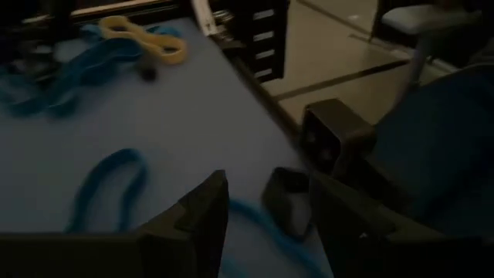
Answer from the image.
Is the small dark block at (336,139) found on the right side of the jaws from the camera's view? yes
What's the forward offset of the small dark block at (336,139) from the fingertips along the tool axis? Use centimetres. about 5.6 cm
